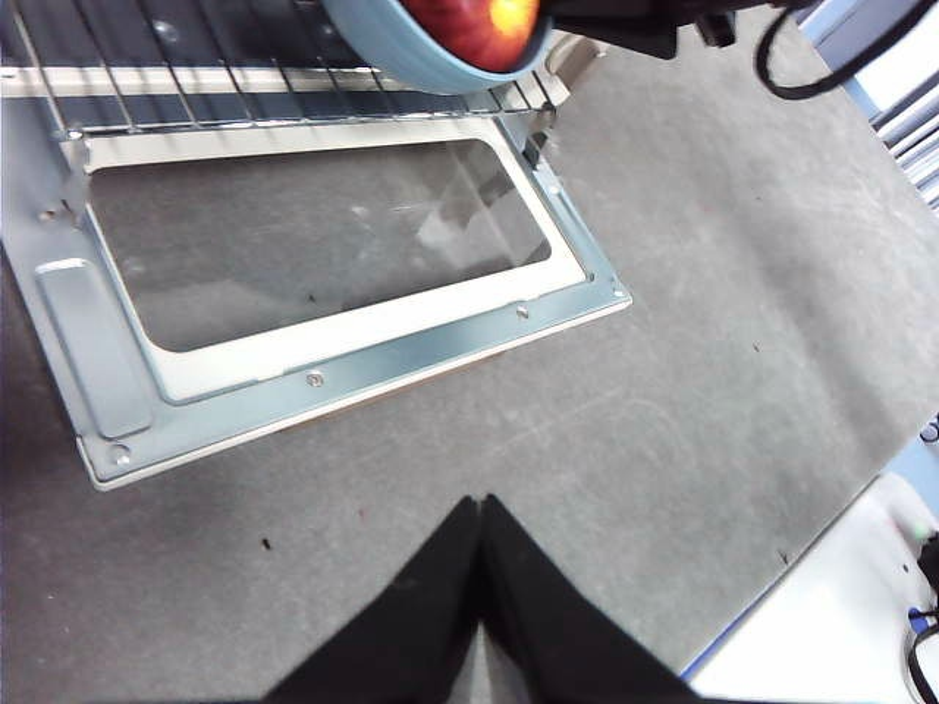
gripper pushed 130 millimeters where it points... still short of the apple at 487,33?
yes
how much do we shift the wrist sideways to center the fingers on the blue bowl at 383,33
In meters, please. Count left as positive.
0.042
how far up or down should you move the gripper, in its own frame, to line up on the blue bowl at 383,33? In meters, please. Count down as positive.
-0.099
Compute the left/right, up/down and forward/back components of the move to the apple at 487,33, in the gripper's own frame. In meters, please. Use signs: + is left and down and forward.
(-0.002, -0.101, 0.228)
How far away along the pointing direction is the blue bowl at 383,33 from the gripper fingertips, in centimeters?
20.4
